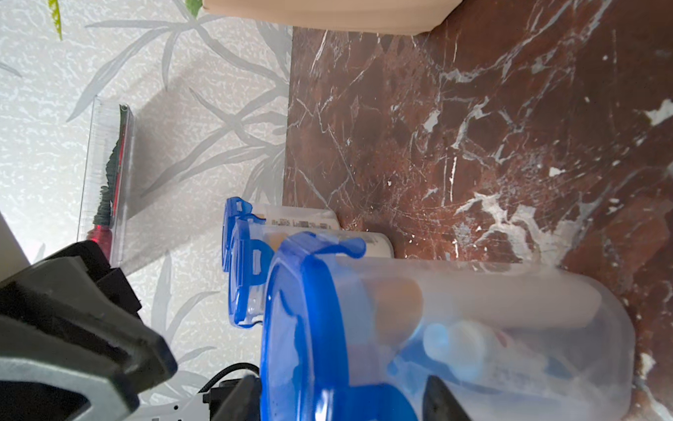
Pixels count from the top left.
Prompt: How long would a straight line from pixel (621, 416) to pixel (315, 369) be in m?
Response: approximately 0.151m

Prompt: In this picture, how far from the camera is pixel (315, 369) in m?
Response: approximately 0.085m

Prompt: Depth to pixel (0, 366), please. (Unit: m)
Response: approximately 0.111m

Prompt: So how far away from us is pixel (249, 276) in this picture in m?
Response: approximately 0.257m

